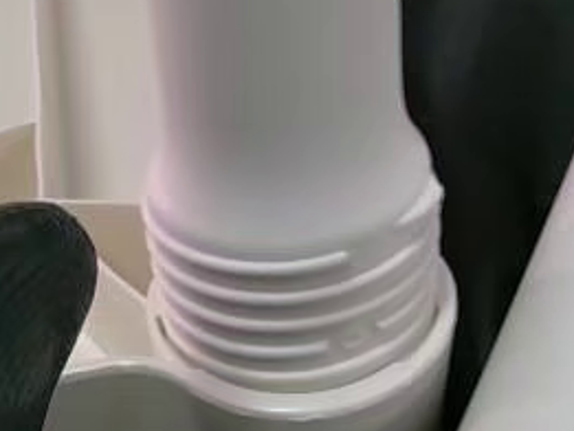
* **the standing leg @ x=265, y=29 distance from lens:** 106 millimeters
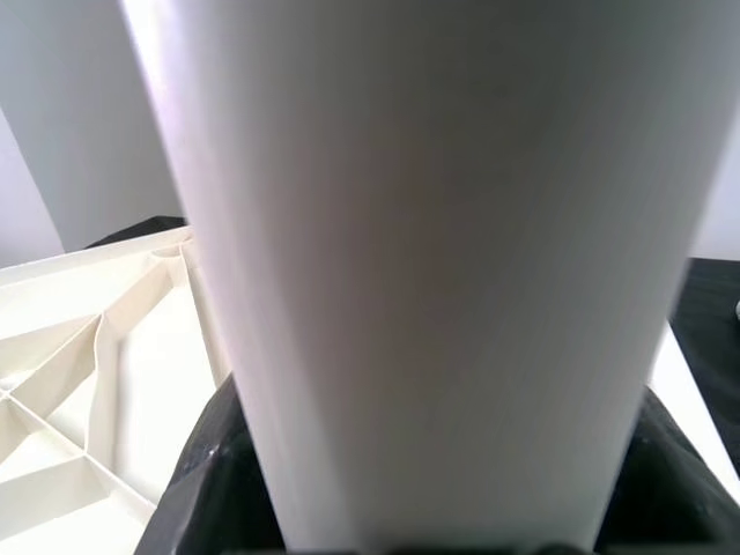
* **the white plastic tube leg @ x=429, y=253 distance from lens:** 44 millimeters
